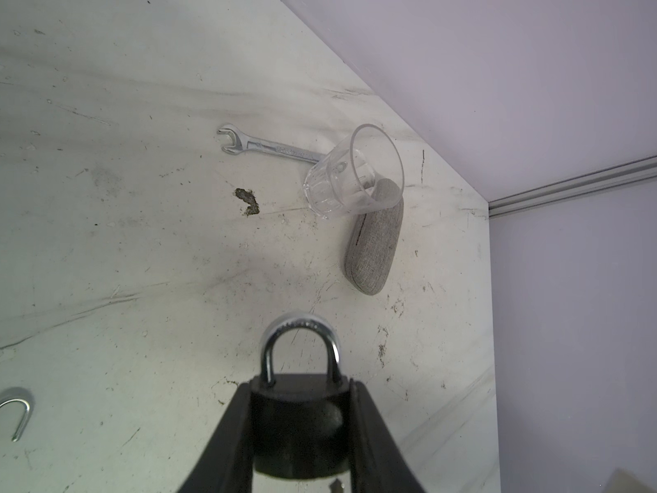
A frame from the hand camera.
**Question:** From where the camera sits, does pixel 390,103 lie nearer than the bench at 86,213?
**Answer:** no

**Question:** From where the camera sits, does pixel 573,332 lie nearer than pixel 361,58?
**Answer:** no

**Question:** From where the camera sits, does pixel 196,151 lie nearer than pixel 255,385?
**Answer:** no

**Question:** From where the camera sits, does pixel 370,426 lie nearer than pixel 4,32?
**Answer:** yes

